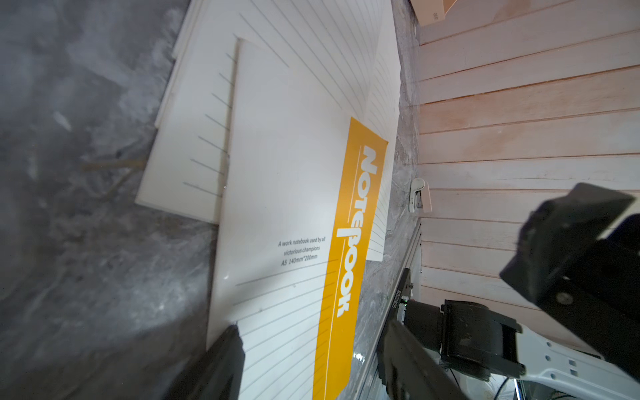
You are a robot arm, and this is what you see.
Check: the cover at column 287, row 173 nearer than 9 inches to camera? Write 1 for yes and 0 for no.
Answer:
1
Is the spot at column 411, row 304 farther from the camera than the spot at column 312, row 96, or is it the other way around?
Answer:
spot at column 411, row 304
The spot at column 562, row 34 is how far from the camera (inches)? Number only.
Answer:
16.0
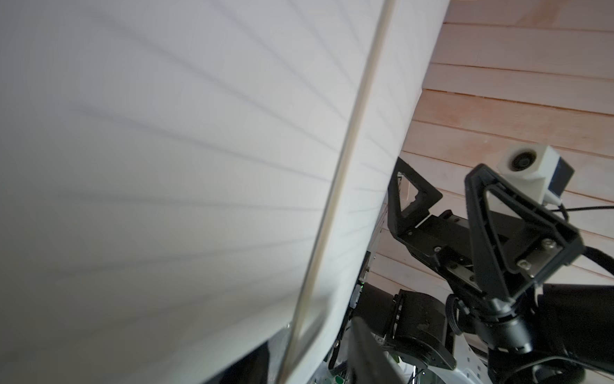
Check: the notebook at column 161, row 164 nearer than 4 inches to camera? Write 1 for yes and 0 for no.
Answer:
1
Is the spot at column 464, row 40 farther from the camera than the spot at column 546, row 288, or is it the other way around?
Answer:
spot at column 464, row 40
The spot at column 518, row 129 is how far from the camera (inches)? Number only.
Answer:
18.8
